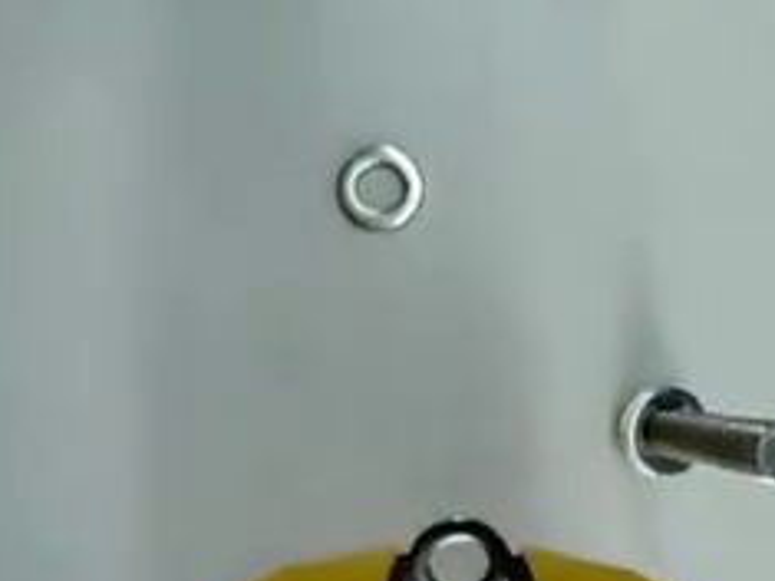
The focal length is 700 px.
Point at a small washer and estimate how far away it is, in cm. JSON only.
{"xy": [380, 160], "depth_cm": 15.9}
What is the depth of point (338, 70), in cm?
16.3
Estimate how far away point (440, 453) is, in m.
0.148
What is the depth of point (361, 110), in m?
0.162
